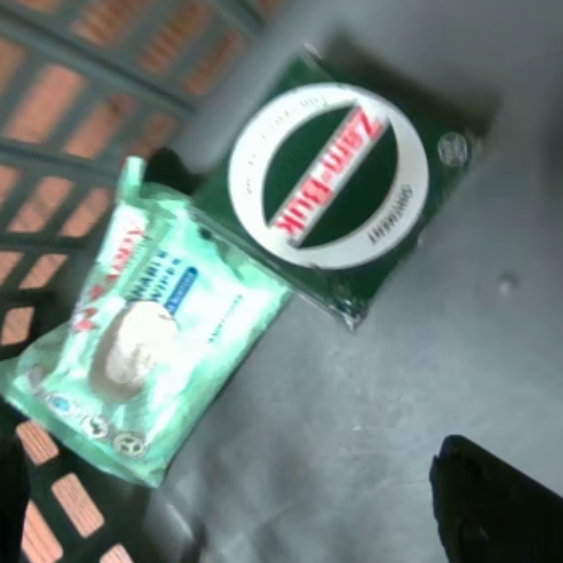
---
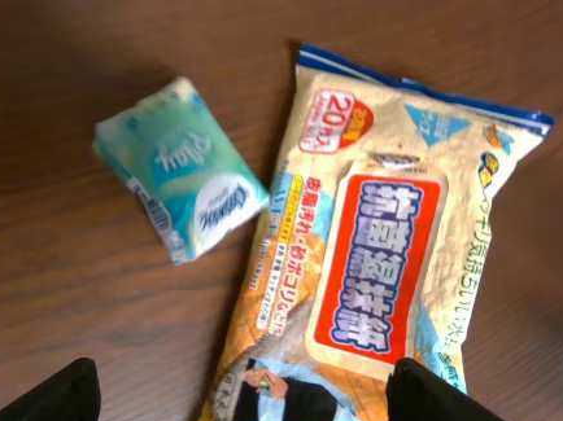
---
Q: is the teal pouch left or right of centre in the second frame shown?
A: left
